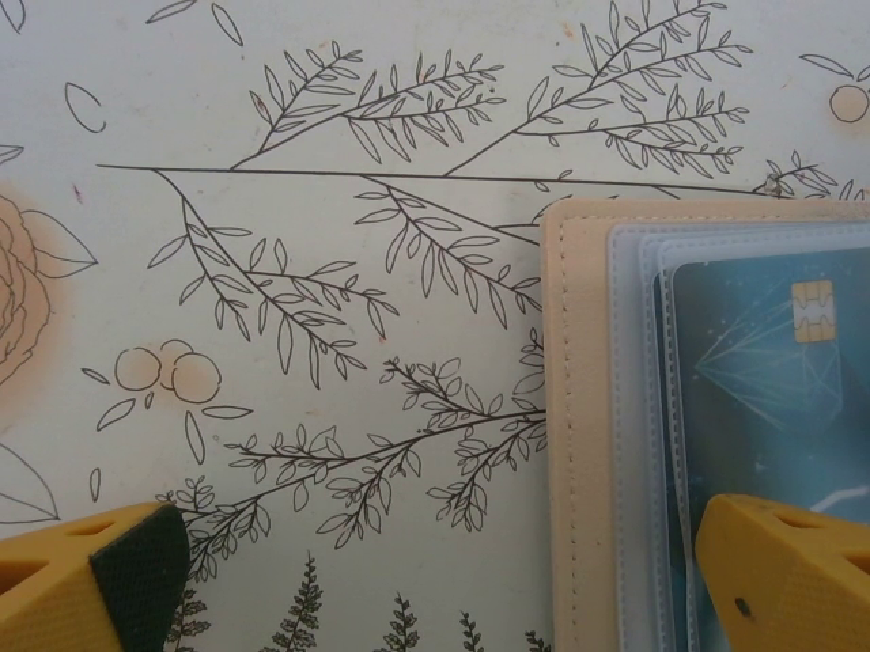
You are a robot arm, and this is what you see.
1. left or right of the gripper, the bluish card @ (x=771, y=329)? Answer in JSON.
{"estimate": "right"}
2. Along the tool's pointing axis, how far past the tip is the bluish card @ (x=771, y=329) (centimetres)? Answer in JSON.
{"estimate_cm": 1.4}
